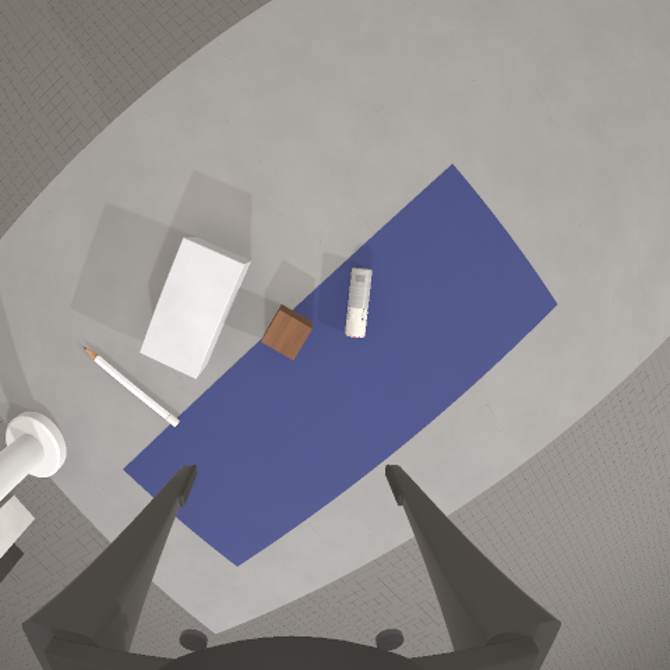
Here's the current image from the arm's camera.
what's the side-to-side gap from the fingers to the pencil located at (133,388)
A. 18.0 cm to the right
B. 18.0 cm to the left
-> B
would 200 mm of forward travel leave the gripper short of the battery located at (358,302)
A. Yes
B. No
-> A
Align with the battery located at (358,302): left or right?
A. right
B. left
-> A
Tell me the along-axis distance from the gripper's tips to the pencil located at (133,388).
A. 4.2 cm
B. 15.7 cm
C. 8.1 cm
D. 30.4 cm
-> D
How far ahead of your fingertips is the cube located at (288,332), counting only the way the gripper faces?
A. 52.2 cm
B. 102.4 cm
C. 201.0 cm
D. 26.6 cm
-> D
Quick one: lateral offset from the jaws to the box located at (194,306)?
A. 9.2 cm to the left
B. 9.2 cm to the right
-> A
